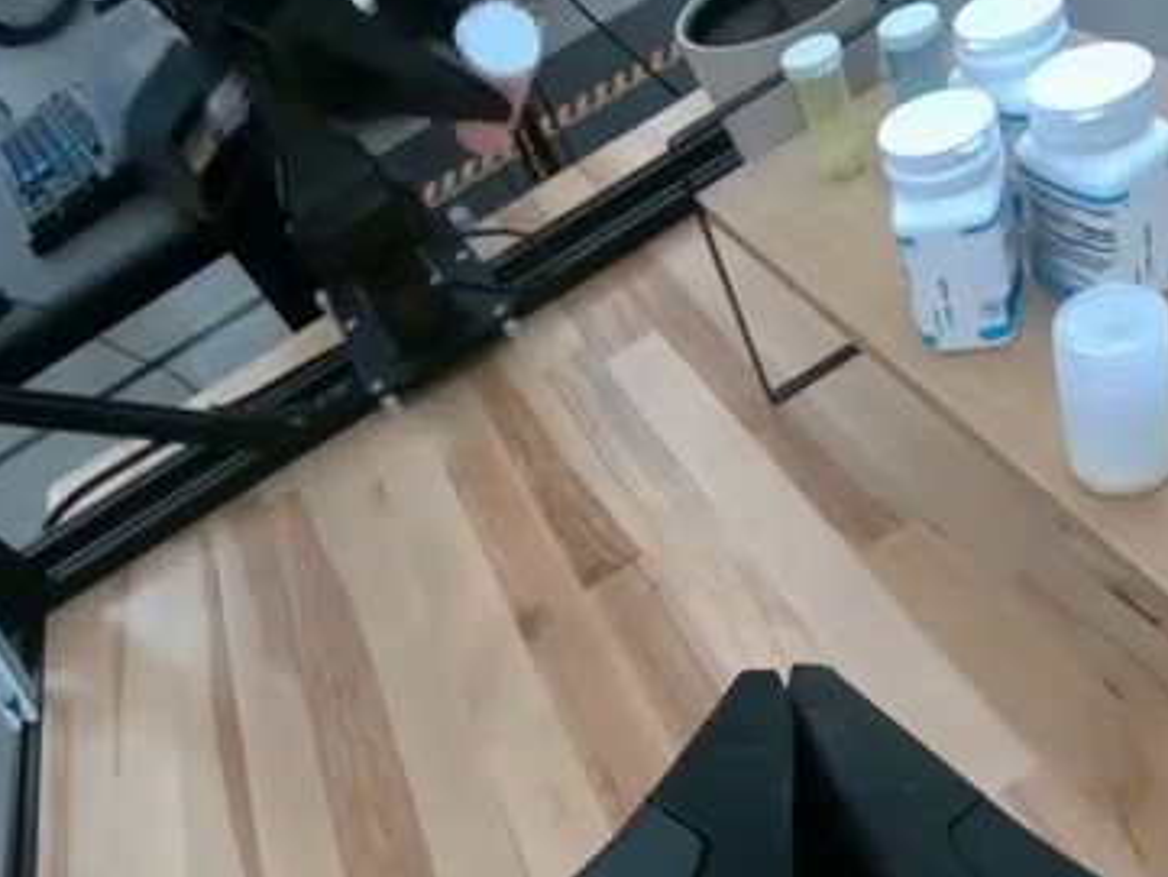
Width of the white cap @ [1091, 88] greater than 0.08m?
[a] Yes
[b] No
[b]
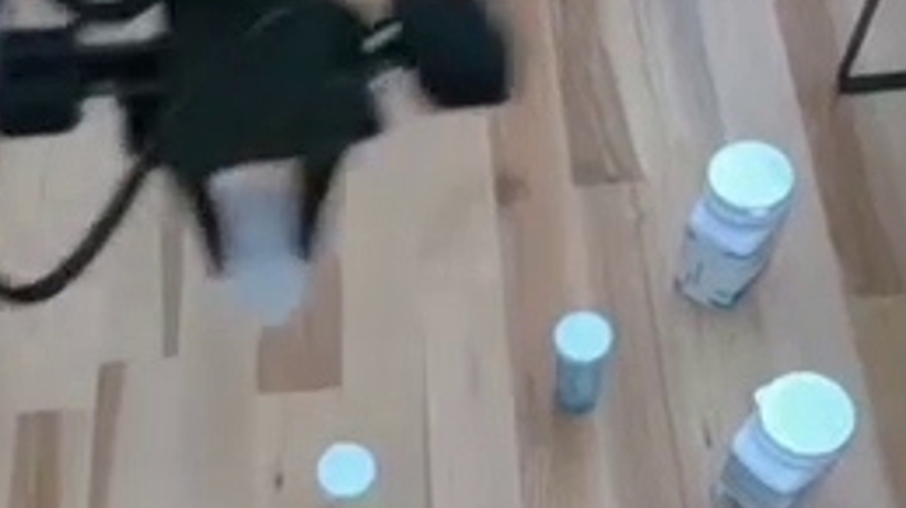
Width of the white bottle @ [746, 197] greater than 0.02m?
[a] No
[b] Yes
[b]
